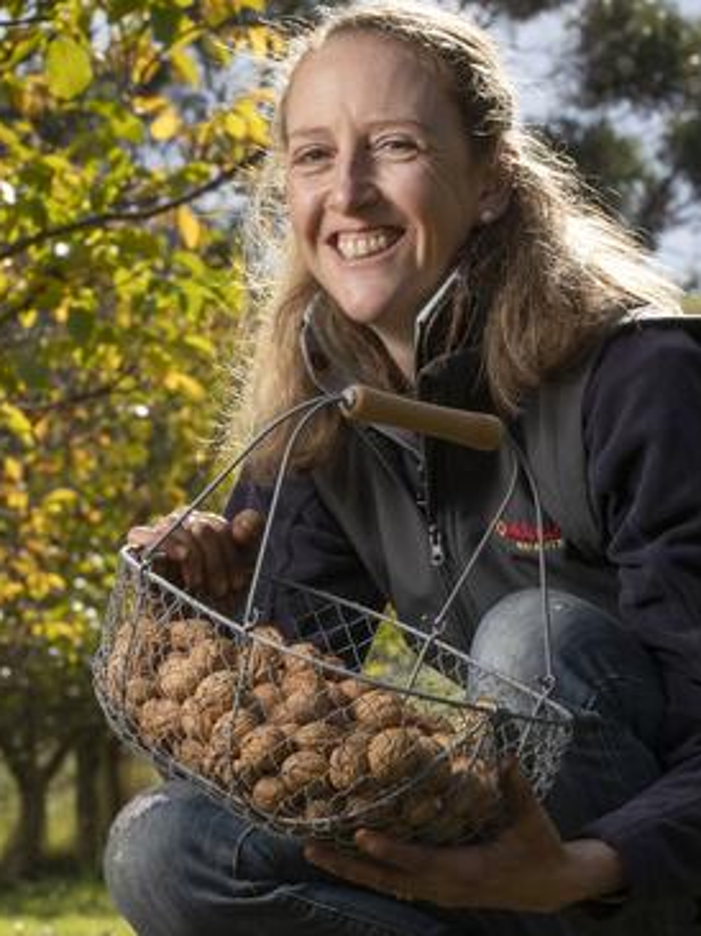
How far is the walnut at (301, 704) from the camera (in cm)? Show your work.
Opposite edges: (276, 707), (331, 707)
Real span ≈ 6.6 cm
Span in the image = 331 − 276 = 55 px
Focal length ≈ 2290 px
Depth = focal length × real span / span in the image = 2290 × 6.6 / 55 = 274.8 cm
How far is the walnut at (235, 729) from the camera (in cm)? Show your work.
Opposite edges: (249, 708), (215, 747)
Real span ≈ 6.1 cm
Span in the image = √((249 − 215)² + (747 − 708)²) = 52 px
Depth = focal length × real span / span in the image = 2290 × 6.1 / 52 = 268.6 cm
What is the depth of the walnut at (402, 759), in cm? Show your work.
Opposite edges: (366, 754), (430, 754)
Real span ≈ 7.3 cm
Span in the image = 430 − 366 = 64 px
Depth = focal length × real span / span in the image = 2290 × 7.3 / 64 = 261.2 cm
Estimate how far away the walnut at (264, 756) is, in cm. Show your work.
Opposite edges: (279, 727), (241, 780)
Real span ≈ 7.7 cm
Span in the image = √((279 − 241)² + (780 − 727)²) = 65 px
Depth = focal length × real span / span in the image = 2290 × 7.7 / 65 = 271.3 cm
